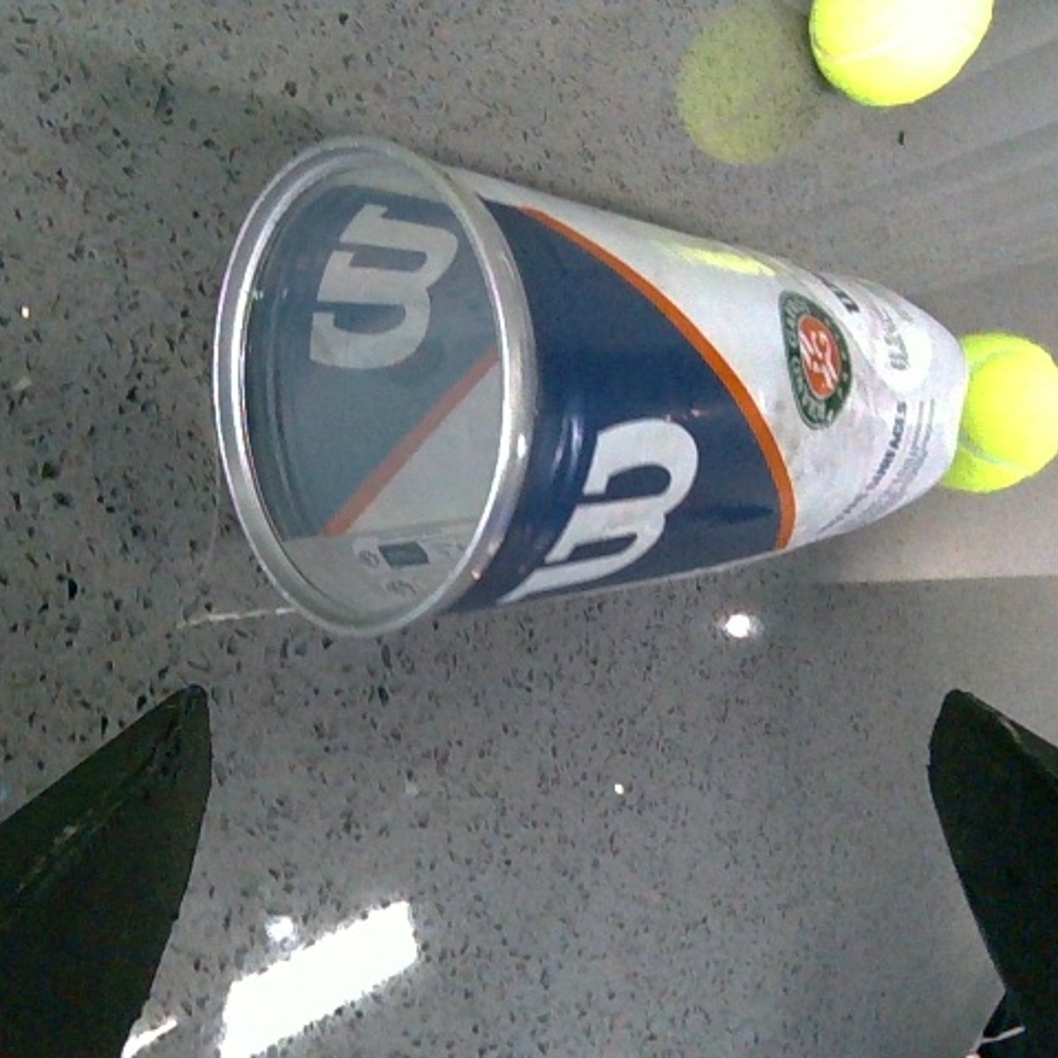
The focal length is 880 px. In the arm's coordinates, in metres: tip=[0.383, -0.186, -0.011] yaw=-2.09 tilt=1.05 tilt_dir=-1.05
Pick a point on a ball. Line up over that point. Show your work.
Ball: at (887, 54)
Where the gripper would land: (239, 756)
Offset right in the picture ≈ 0.208 m
Offset up in the picture ≈ 0.273 m
Picture right, in the arm's axes = (cos(yaw), sin(yaw)) = (cos(-2.09), sin(-2.09)) = (-0.496, -0.868)
Picture up, in the arm's axes = (-sin(yaw), cos(yaw)) = (0.868, -0.496)
Move = offset right * picture right + offset up * picture up = 0.208 * (-0.496, -0.868) + 0.273 * (0.868, -0.496) = (0.134, -0.316) m
Target = tip + move = (0.383, -0.186) + (0.134, -0.316) = (0.517, -0.502) m
Length of the move = sqrt(0.134^2 + (-0.316)^2) = 0.343 m
Already lined up (within 0.02 m)? 0.343 >= 0.02, so no
